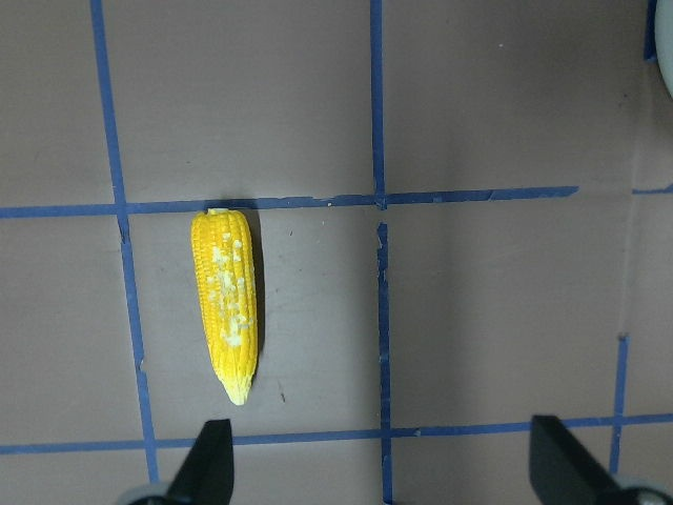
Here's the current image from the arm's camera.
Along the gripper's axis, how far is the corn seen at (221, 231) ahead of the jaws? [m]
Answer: About 0.25 m
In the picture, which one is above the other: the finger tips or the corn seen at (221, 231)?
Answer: The corn seen at (221, 231)
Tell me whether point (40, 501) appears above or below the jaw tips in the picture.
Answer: Below
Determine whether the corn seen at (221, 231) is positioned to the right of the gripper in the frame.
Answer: No
